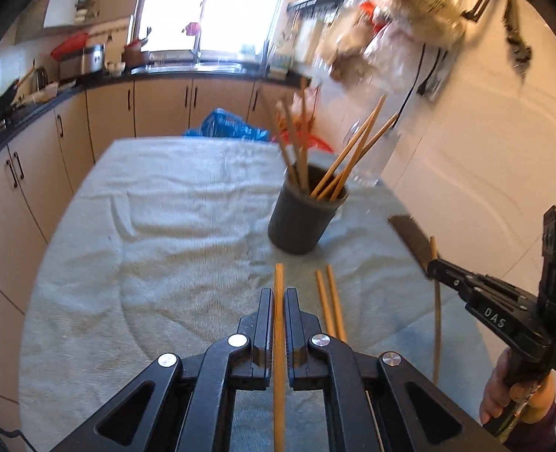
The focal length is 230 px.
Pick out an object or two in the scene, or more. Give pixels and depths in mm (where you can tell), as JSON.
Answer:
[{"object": "chopstick", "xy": [278, 286]}, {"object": "towel-covered worktop", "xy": [151, 230], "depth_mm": 274}]

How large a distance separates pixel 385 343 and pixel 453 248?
1.375 feet

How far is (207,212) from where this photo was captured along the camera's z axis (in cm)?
32.6

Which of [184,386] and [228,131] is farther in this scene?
[228,131]

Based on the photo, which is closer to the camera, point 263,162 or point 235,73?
point 263,162

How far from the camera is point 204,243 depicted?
28.3cm

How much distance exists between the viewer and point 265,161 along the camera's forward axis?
482 millimetres

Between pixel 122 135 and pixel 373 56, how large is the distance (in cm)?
143.3

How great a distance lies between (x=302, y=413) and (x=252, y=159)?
45.3 cm

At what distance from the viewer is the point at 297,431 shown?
0.145 m

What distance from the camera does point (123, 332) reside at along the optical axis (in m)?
0.171

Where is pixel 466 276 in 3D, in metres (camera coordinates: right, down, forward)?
(0.166, 0.042, 0.145)

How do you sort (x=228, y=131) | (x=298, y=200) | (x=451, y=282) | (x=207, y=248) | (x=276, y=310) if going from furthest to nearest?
(x=228, y=131) → (x=207, y=248) → (x=298, y=200) → (x=451, y=282) → (x=276, y=310)

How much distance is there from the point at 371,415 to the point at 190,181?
1.294 feet

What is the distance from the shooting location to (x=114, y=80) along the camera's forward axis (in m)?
0.870

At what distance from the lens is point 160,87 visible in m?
1.022

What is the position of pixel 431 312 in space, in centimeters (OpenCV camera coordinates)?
(24.7, 13.6, 28.6)

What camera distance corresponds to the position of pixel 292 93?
4.157ft
